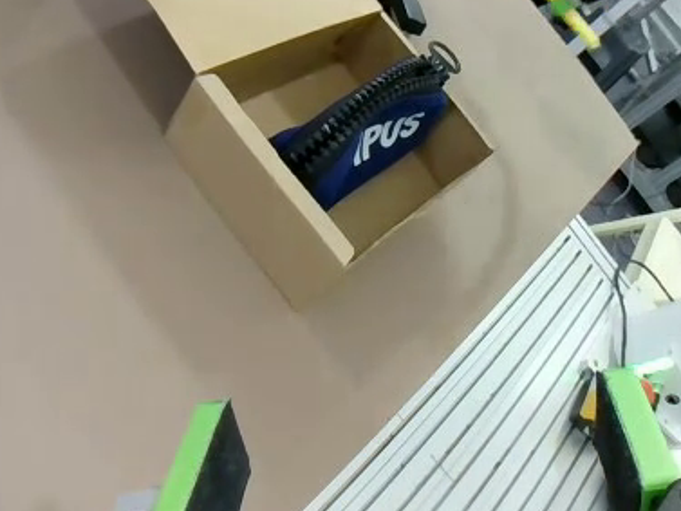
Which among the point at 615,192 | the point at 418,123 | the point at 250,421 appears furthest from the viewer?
the point at 615,192

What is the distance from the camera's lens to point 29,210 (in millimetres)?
447

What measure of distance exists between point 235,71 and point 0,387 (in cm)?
30.3

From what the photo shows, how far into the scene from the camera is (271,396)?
490 millimetres

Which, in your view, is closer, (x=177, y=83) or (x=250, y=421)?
(x=250, y=421)

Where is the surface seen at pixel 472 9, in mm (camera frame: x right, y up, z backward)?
(183, 348, -873)

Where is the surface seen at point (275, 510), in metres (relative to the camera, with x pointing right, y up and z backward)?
(-0.050, -0.184, -0.451)

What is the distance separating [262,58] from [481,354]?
451 mm

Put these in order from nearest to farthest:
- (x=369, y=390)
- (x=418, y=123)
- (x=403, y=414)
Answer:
(x=369, y=390) < (x=418, y=123) < (x=403, y=414)

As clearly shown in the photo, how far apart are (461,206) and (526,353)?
258 millimetres

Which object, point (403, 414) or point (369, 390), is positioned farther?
point (403, 414)

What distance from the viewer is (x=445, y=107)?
0.618 meters

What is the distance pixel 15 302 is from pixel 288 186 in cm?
21.2

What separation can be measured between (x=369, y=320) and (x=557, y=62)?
1.981ft

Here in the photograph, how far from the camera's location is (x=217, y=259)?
0.515 meters

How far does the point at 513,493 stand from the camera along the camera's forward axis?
28.69 inches

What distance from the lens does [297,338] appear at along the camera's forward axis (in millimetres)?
523

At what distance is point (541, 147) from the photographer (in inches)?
32.11

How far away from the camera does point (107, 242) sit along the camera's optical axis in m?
0.471

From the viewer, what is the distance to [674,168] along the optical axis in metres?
2.320

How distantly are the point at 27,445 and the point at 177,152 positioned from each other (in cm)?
26.5

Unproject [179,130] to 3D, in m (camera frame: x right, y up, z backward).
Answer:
(-0.131, 0.099, -0.515)

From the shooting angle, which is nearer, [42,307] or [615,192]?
[42,307]
